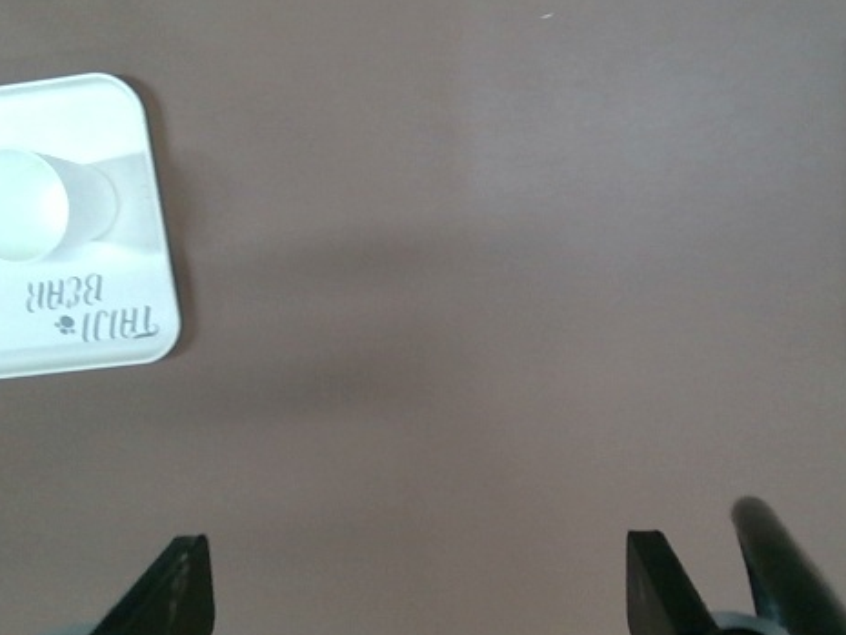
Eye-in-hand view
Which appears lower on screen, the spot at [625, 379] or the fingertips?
The fingertips
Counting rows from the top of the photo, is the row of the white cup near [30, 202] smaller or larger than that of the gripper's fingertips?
Smaller
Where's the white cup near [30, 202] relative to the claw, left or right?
Left
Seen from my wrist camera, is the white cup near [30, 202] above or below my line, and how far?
Up: 8.0 centimeters
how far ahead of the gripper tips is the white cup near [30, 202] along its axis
33.1 centimeters
